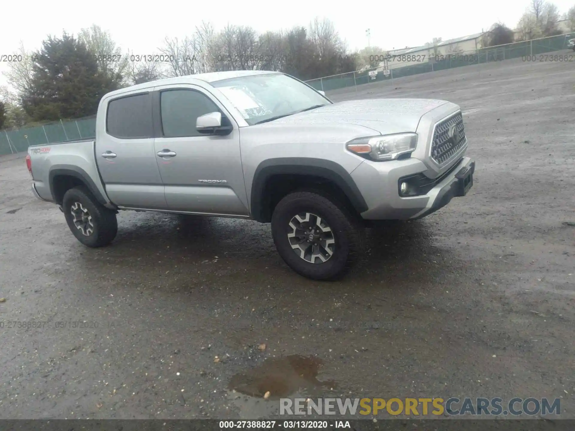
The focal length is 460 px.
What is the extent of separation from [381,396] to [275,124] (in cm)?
252

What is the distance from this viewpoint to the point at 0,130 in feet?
119

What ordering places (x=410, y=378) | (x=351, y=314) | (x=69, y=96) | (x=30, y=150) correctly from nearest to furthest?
1. (x=410, y=378)
2. (x=351, y=314)
3. (x=30, y=150)
4. (x=69, y=96)

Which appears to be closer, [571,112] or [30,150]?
[30,150]

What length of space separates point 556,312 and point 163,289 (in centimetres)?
356

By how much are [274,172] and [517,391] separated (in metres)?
2.48

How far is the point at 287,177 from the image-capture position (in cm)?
419

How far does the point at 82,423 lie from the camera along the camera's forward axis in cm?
297

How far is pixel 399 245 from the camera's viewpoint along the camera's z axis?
193 inches

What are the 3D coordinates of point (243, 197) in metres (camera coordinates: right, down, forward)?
(-0.42, -0.17, 4.45)

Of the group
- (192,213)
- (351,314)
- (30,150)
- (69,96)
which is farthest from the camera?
(69,96)

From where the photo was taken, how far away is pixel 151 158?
507 cm

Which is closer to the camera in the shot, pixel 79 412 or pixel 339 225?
pixel 79 412

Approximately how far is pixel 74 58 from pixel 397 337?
44.6m

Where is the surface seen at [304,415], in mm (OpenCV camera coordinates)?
(105, 1226, 2797)

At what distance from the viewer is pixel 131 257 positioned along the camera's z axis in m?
5.83

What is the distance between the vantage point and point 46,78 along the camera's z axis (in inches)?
1585

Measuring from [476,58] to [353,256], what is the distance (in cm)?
3782

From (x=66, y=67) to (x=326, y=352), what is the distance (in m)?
44.2

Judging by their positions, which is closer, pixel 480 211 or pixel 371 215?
pixel 371 215

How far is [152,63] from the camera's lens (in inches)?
1758

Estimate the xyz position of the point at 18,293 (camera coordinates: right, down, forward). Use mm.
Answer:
(-3077, 888, 5219)

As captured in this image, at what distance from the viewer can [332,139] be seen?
3.78m
